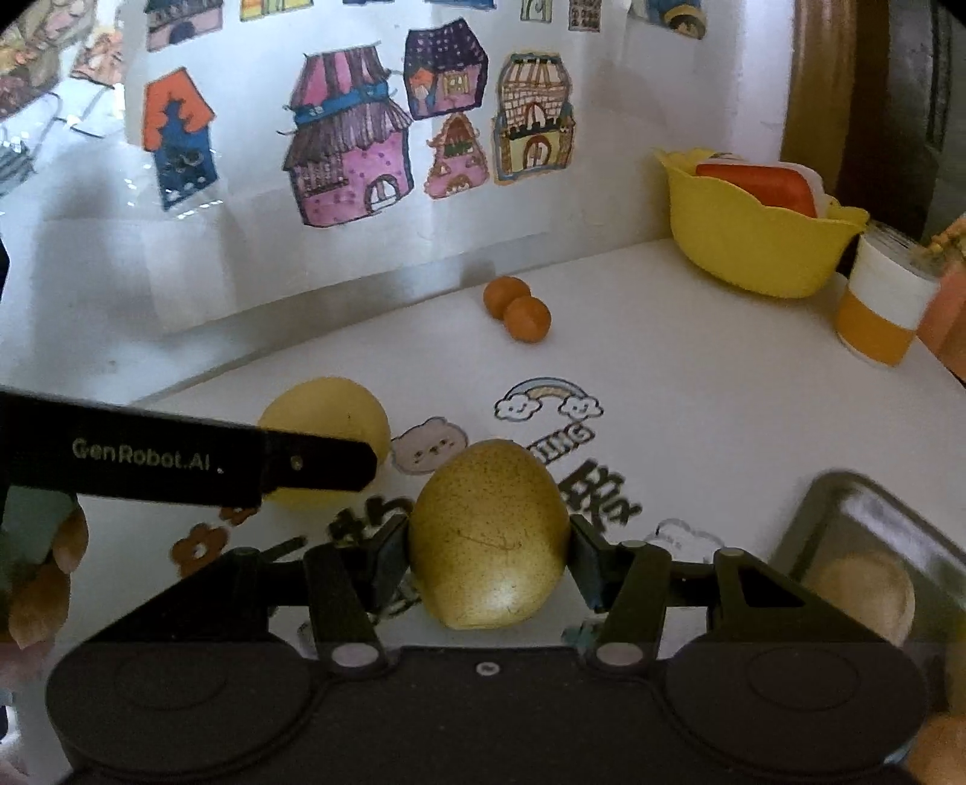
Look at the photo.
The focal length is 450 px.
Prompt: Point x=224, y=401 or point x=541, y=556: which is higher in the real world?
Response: Point x=541, y=556 is higher.

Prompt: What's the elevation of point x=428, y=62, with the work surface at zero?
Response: Its height is 17.5 cm.

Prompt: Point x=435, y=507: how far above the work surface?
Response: Its height is 6.3 cm.

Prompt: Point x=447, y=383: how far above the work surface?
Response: It's 0.0 cm up.

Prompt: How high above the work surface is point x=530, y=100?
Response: It's 14.6 cm up.

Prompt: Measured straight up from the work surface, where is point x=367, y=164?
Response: Its height is 11.3 cm.

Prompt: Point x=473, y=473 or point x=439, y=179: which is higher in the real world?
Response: It's point x=439, y=179.

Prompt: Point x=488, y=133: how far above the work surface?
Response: Its height is 12.1 cm.

